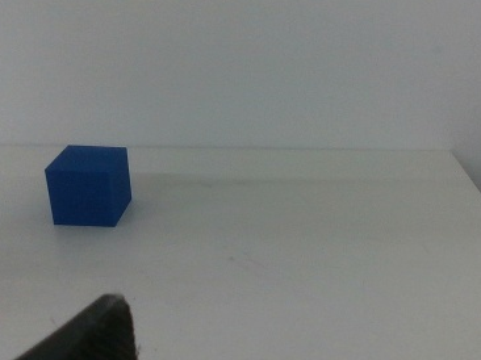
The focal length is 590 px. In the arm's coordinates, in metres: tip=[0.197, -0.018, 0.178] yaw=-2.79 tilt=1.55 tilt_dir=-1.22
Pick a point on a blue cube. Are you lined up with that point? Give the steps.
Blue cube: pixel (90, 185)
Where the gripper would land, going straight down: below the image
Gap right in the image ≈ -0.163 m
Gap up in the image ≈ 0.345 m
Image right, in the arm's axes = (cos(yaw), sin(yaw)) = (cos(-2.79), sin(-2.79)) = (-0.939, -0.344)
Image up, in the arm's axes = (-sin(yaw), cos(yaw)) = (0.344, -0.939)
Move = gap right × image right + gap up × image up = -0.163 × (-0.939, -0.344) + 0.345 × (0.344, -0.939) = (0.272, -0.268) m
New position = tip + move = (0.197, -0.018) + (0.272, -0.268) = (0.469, -0.286) m
Distance to move = √(0.272² + (-0.268)²) = 0.382 m
Lined up (within 0.02 m)? 0.382 ≥ 0.02, so no
